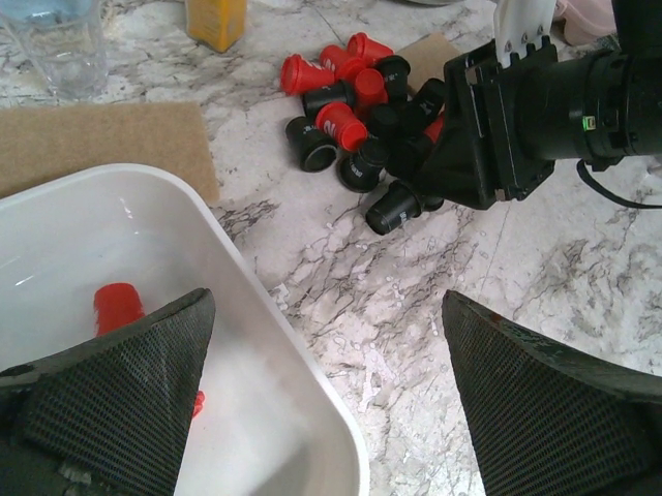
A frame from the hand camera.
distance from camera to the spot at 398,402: 29 cm
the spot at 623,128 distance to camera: 20 cm
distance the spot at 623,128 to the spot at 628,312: 25 cm
